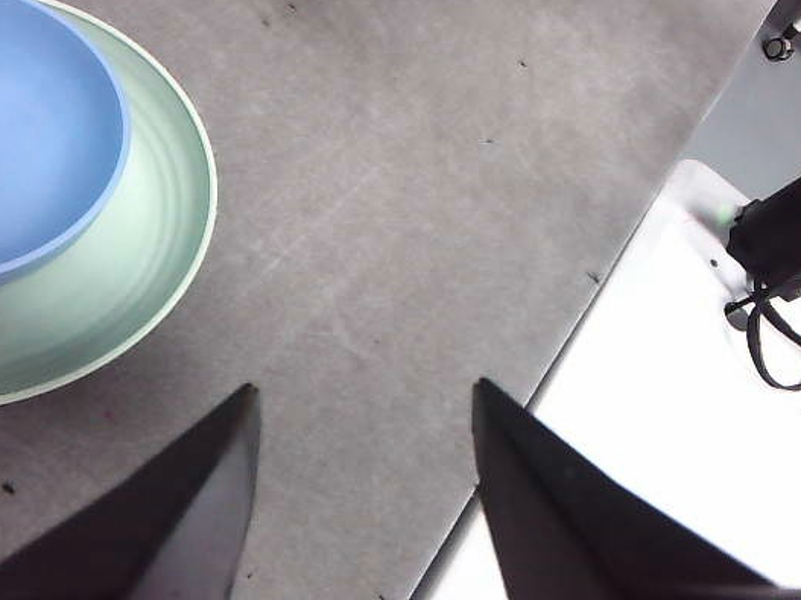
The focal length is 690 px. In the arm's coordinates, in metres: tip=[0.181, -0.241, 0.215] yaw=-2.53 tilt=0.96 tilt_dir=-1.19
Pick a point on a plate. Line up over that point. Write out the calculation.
Plate: pixel (161, 221)
Where the gripper would land: (223, 554)
Gap right in the image: about -0.046 m
Gap up in the image: about 0.125 m
Image right, in the arm's axes = (cos(yaw), sin(yaw)) = (cos(-2.53), sin(-2.53)) = (-0.819, -0.574)
Image up, in the arm's axes = (-sin(yaw), cos(yaw)) = (0.574, -0.819)
Move = gap right * image right + gap up * image up = -0.046 * (-0.819, -0.574) + 0.125 * (0.574, -0.819) = (0.109, -0.076) m
Goal = tip + move = (0.181, -0.241) + (0.109, -0.076) = (0.290, -0.317) m
Length of the move = sqrt(0.109^2 + (-0.076)^2) = 0.133 m
Lined up before the move (within 0.02 m)? 0.133 >= 0.02, so no
